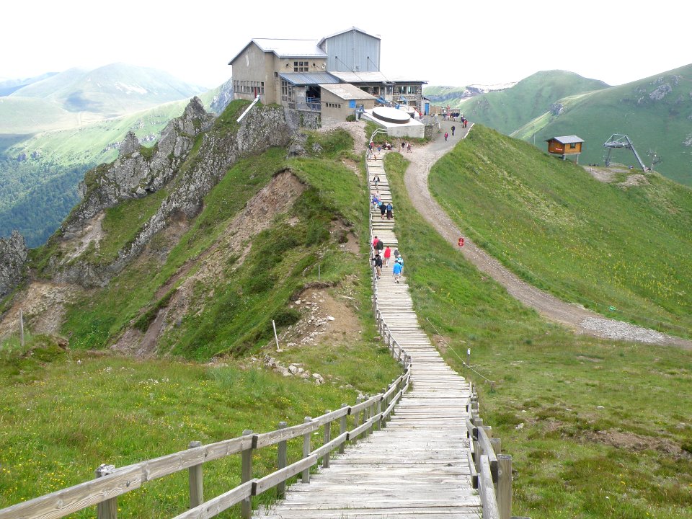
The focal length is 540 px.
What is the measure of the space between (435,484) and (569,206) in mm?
63504

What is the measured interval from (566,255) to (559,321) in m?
18.9

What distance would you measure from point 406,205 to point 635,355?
24596 mm

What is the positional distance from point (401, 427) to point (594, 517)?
21.1 feet

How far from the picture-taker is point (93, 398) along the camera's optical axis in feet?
46.0

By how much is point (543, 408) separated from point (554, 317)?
733 inches

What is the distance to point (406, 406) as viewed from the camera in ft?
63.1

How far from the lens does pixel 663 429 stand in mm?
17062

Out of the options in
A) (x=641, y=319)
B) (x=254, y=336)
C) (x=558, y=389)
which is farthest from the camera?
(x=641, y=319)

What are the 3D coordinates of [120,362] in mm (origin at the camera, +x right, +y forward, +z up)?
(-8324, 19906, -3783)

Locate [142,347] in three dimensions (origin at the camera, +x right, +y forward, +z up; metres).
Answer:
(-16.79, 44.56, -7.28)

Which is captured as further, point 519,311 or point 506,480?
point 519,311

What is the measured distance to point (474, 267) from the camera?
4131 cm

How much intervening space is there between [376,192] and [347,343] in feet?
84.5

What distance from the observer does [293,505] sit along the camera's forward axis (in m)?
8.34

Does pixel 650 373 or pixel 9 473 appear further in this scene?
pixel 650 373

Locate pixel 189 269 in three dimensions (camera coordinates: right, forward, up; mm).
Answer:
(-15421, 53156, -957)

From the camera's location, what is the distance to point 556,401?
20.4 metres

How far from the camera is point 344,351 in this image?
84.9ft

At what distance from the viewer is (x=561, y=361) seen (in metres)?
27.4

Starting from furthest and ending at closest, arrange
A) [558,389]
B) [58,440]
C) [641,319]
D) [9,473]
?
[641,319] > [558,389] > [58,440] > [9,473]

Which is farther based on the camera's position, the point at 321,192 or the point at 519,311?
the point at 321,192

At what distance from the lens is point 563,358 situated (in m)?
27.7
